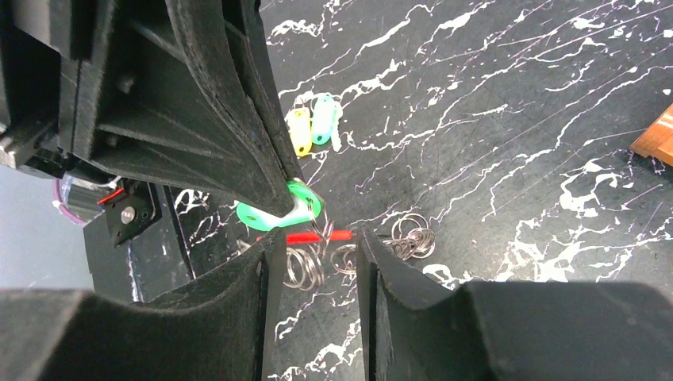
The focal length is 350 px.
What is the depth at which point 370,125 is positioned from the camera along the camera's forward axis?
318mm

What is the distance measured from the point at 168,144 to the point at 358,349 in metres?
0.21

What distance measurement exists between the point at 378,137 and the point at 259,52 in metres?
0.21

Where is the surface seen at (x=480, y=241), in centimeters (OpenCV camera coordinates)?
(10.7, 3.6, 25.6)

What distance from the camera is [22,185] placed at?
1.629 ft

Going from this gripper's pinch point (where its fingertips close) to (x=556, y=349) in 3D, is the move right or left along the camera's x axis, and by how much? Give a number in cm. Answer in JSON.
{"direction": "right", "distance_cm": 2.7}

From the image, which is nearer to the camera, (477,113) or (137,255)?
(477,113)

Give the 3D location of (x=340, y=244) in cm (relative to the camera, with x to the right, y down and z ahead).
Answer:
(0.3, 4.3, 29.5)

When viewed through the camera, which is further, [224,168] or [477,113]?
[477,113]

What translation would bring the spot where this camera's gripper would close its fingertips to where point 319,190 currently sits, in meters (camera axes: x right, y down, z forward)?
(-0.008, -0.020, 0.168)

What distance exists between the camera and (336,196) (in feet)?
1.02

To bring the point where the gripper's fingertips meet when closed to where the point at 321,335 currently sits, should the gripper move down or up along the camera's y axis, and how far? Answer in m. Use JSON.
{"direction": "down", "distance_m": 0.097}

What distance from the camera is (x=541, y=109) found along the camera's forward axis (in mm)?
268

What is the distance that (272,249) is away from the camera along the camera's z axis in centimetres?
11.6

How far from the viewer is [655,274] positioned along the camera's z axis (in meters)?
0.21

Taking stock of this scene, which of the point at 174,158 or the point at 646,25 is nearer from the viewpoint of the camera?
the point at 174,158

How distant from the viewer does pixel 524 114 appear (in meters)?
0.27

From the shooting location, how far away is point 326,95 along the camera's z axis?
34.5cm

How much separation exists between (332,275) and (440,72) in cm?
20.3

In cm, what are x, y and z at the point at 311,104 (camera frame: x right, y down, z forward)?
(-2.6, -9.0, 34.7)

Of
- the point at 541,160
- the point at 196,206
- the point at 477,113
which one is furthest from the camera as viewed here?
the point at 196,206

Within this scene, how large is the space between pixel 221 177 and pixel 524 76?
26.2 centimetres

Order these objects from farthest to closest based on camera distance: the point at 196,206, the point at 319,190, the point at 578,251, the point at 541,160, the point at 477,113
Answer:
the point at 196,206 > the point at 319,190 > the point at 477,113 > the point at 541,160 > the point at 578,251

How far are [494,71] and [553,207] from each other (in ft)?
0.41

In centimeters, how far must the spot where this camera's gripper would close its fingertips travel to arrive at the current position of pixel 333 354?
16.3

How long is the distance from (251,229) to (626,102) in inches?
12.65

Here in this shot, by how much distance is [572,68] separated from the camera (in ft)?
0.88
